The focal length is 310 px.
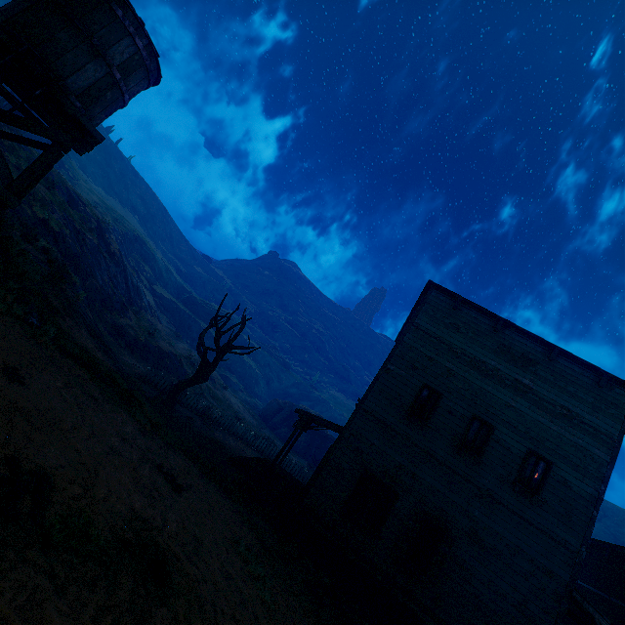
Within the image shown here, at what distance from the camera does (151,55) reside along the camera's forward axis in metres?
8.05

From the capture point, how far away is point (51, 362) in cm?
617

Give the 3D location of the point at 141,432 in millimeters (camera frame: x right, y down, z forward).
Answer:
(-3961, 2765, 7223)

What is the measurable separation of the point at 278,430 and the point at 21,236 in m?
32.6

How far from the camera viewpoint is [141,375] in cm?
1853

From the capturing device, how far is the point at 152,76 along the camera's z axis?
8.48m

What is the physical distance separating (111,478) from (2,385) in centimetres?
191

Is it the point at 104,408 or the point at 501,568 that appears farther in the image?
the point at 501,568

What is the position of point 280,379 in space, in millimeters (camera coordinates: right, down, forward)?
(-7306, 15399, 71938)

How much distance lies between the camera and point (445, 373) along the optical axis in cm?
1207

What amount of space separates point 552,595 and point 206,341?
49954 millimetres

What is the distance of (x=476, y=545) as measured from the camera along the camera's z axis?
9.95 m

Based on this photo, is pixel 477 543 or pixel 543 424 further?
pixel 543 424

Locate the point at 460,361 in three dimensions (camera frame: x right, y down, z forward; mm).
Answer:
(5777, 1926, 12203)

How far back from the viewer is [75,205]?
25.8 m

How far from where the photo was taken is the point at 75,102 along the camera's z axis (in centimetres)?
721

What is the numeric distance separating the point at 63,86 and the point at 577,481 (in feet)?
59.7

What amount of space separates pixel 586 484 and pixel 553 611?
387 centimetres

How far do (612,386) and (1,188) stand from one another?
18936 mm

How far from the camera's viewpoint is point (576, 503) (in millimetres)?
10195

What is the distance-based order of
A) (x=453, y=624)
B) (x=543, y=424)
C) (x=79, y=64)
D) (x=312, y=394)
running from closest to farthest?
(x=79, y=64) → (x=453, y=624) → (x=543, y=424) → (x=312, y=394)

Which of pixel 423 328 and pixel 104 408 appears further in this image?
pixel 423 328

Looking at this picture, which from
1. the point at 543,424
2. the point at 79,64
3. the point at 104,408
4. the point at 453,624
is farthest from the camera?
the point at 543,424
